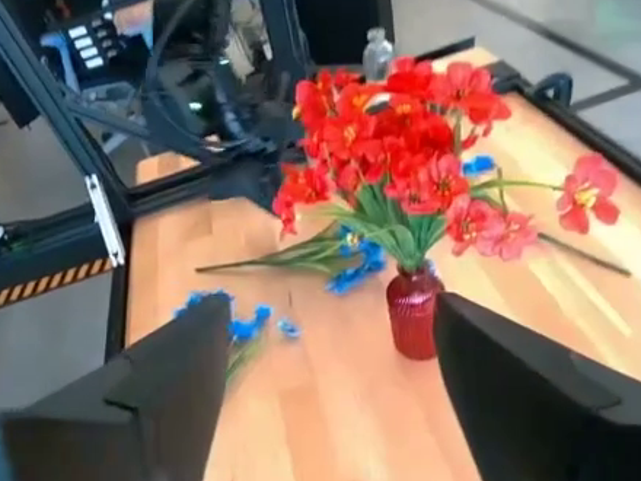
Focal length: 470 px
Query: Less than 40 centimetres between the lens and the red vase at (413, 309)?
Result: No.
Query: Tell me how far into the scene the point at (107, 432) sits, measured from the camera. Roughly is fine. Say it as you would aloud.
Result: Five centimetres.
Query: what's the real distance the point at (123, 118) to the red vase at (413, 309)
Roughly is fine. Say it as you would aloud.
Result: Fifty-three centimetres.
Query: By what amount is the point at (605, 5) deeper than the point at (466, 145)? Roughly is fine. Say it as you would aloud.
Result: Two hundred thirty-one centimetres.
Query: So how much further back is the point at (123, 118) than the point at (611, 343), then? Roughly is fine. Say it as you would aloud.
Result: Twenty-one centimetres.
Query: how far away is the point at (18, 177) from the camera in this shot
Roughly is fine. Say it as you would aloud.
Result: Two hundred seventy-five centimetres.
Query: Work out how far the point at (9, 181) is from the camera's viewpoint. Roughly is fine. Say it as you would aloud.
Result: Two hundred seventy-five centimetres.
